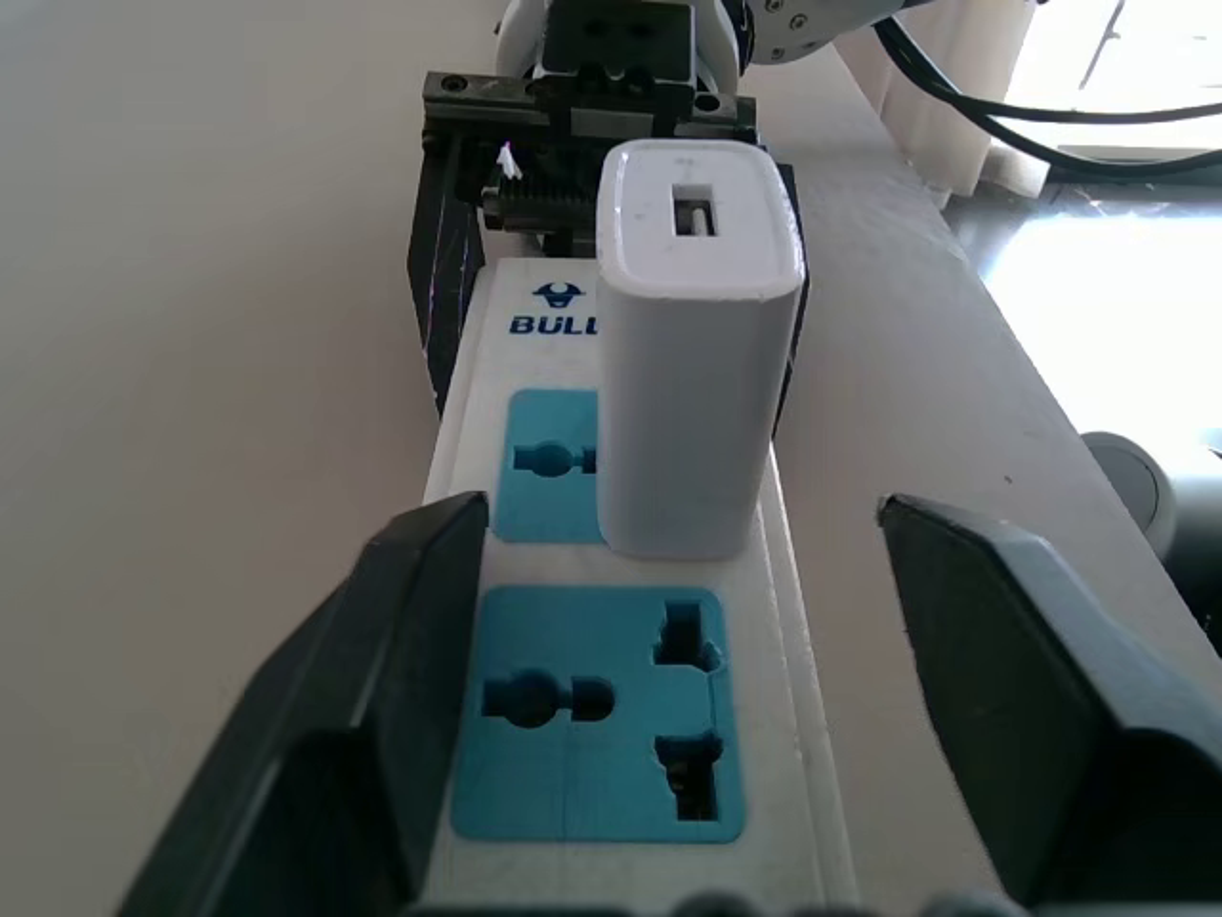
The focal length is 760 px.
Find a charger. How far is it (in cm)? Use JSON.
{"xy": [699, 362], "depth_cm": 8.3}
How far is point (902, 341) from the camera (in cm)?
21.0
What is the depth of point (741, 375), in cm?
8.4
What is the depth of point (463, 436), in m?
0.123
